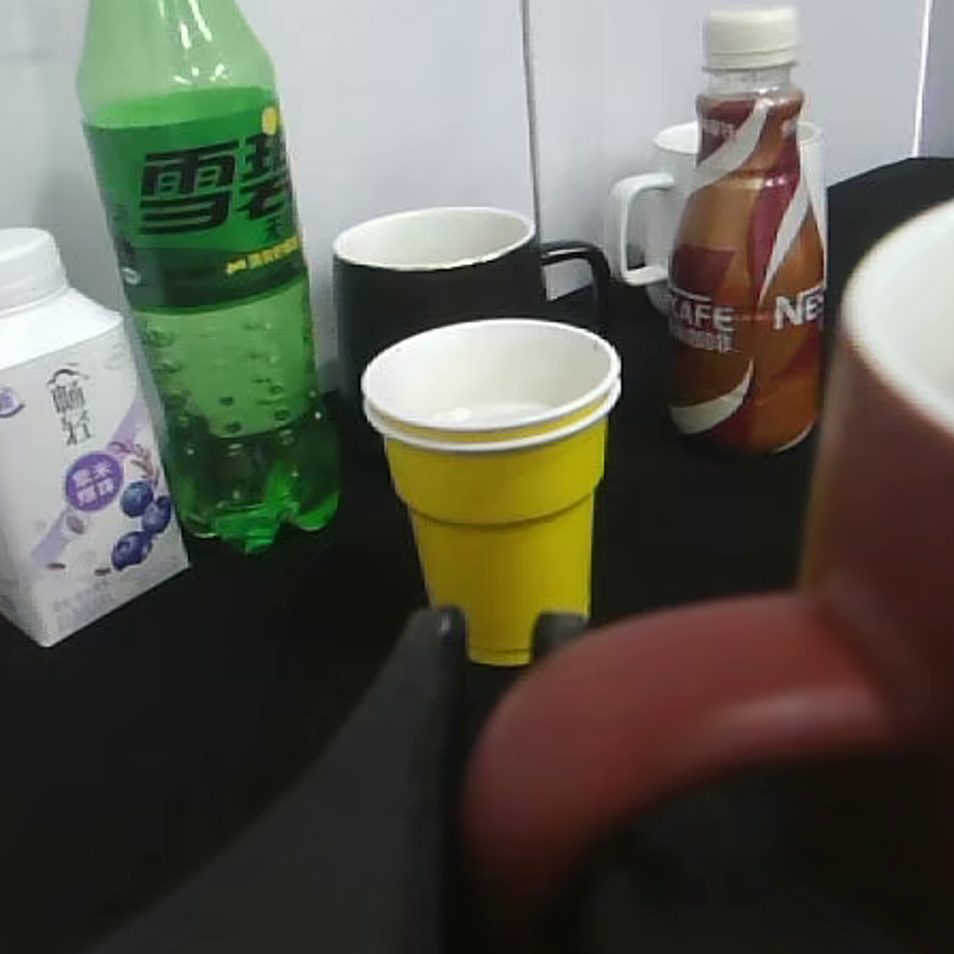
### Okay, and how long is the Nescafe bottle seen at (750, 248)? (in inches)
Estimated 6.1 in.

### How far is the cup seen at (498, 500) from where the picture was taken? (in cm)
It's about 27.4 cm away.

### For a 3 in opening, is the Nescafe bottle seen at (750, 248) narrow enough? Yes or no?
yes

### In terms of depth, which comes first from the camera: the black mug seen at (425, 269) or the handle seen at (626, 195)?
Looks like the black mug.

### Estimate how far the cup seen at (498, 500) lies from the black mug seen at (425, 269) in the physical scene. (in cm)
Estimated: 12.2 cm.

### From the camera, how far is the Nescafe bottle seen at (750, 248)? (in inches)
Close to 14.5 in.

